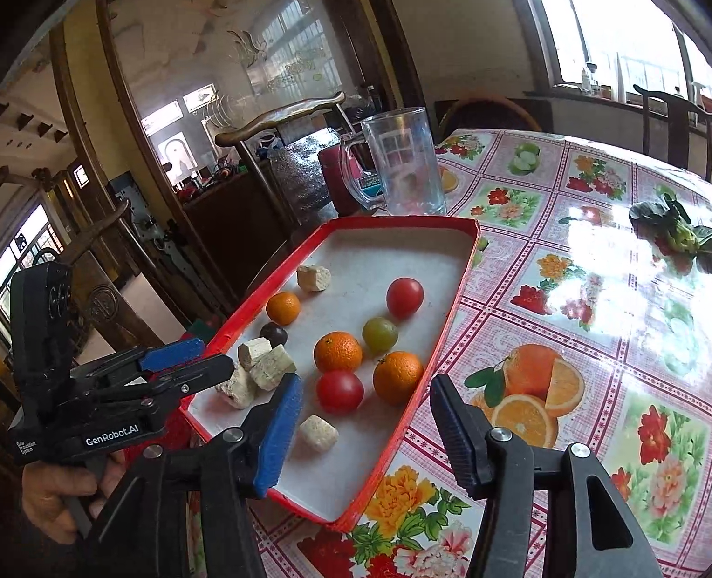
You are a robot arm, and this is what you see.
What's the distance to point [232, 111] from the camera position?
About 47.1 inches
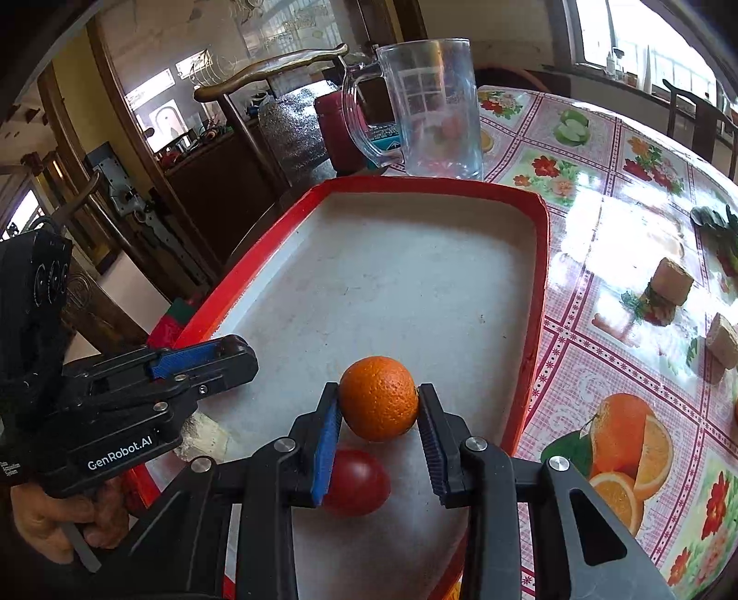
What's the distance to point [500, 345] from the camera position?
About 5.6 inches
